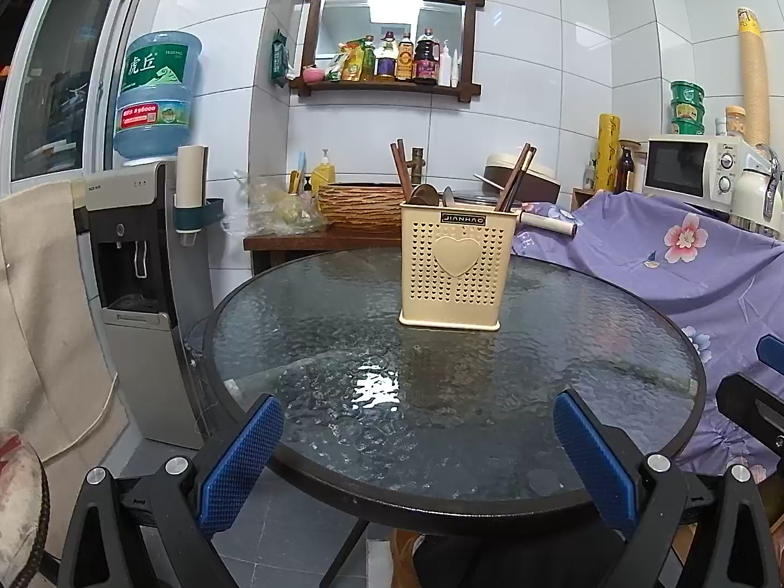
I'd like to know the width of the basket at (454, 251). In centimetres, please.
13.1 cm

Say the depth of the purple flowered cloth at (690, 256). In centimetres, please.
71.1 cm

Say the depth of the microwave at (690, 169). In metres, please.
0.786 m

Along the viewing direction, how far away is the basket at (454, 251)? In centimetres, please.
40.1 cm

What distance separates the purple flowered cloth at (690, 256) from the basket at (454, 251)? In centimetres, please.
77.7 cm

